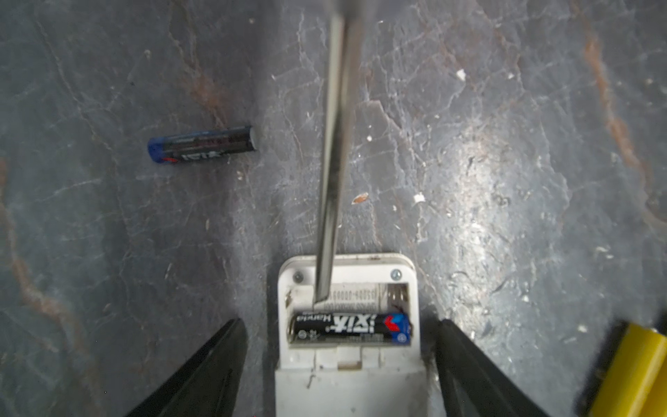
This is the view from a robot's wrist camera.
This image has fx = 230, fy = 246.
Q: What's the depth to the remote at pixel (346,391)? A rough figure will do.
A: 3 inches
